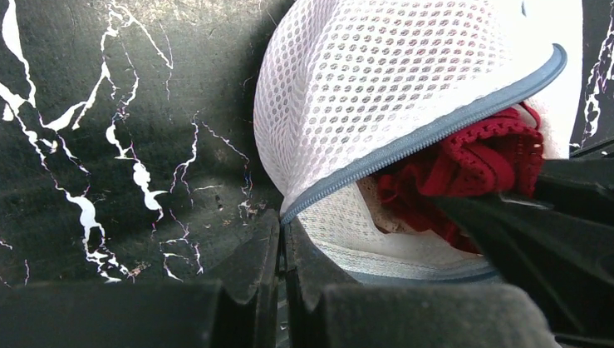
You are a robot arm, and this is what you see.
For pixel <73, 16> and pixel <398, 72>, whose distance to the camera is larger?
pixel <73, 16>
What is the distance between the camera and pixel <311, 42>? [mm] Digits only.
145
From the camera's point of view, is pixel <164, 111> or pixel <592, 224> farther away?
pixel <164, 111>
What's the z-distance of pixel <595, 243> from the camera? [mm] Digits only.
111
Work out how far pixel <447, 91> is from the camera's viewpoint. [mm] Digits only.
120
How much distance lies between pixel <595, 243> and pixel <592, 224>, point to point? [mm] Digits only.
7
